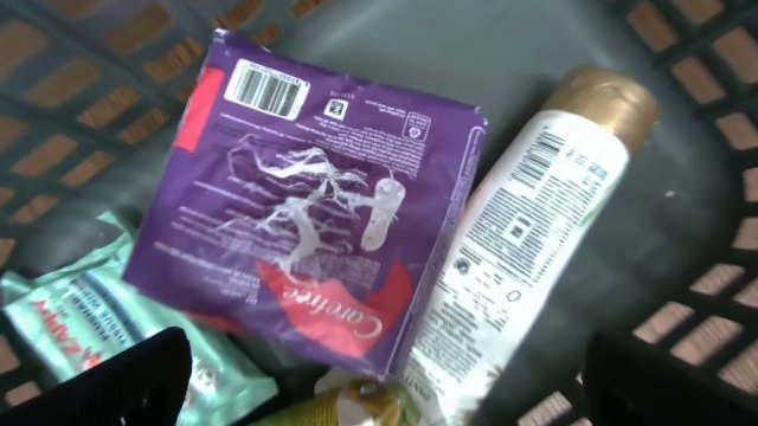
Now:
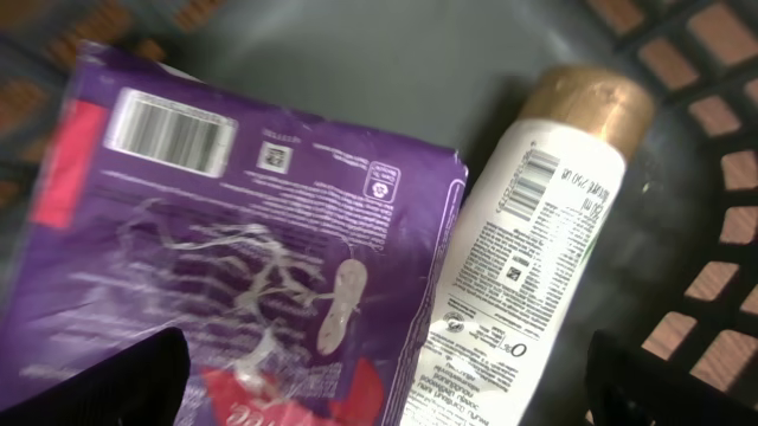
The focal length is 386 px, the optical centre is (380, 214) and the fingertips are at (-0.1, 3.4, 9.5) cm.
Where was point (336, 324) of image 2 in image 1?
[377, 230]
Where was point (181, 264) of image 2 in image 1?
[262, 179]
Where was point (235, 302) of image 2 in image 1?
[295, 206]
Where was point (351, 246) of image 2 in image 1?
[391, 172]
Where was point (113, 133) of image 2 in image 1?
[229, 88]
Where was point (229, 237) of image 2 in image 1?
[299, 162]
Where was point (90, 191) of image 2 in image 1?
[211, 126]
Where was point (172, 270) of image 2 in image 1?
[256, 183]
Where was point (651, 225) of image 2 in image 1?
[670, 228]
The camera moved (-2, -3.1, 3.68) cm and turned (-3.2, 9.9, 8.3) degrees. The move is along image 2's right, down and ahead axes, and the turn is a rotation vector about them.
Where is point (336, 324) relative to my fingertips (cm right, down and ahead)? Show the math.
Same point in image 1: (377, 230)
Lens distortion: small
With the camera's turn undone = (377, 230) rotated by (3.2, -9.9, -8.3) degrees = (311, 214)
Disparity in y = 214 - 324 = -110 px
Pixels from centre = 214 - 214 = 0 px
Depth = (focal length × move down - pixels from centre × move ahead) / disparity = (386 × (-3.1) - 0 × 3.68) / (-110) = (-1196.6 - 0) / (-110) = -1196.6 / (-110) = 10.9 cm
Right of the camera = (x - centre x) × depth / focal length = (336 - 380) × 10.9 / 386 = -1.2 cm
Down from the camera = (y - centre y) × depth / focal length = (324 - 214) × 10.9 / 386 = 3.1 cm
Offset = (right, down, depth) - fingertips = (-1.2, 3.1, 10.9) - (-0.1, 3.4, 9.5) = (-1.1, -0.3, 1.4) cm
Between the fingers? maybe
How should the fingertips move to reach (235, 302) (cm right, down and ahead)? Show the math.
Same point in image 1: (295, 206)
Lens distortion: small
With the camera's turn undone = (295, 206) rotated by (3.2, -9.9, -8.3) degrees = (220, 201)
Disparity in y = 201 - 302 = -101 px
Pixels from centre = 201 - 214 = -13 px
Depth = (focal length × move down - pixels from centre × move ahead) / disparity = (386 × (-3.1) - (-13) × 3.68) / (-101) = (-1196.6 - (-47.84)) / (-101) = -1148.76 / (-101) = 11.4 cm
Right of the camera = (x - centre x) × depth / focal length = (235 - 380) × 11.4 / 386 = -4.3 cm
Down from the camera = (y - centre y) × depth / focal length = (302 - 214) × 11.4 / 386 = 2.6 cm
Offset = (right, down, depth) - fingertips = (-4.3, 2.6, 11.4) - (-0.1, 3.4, 9.5) = (-4.2, -0.8, 1.9) cm
Between the fingers? no
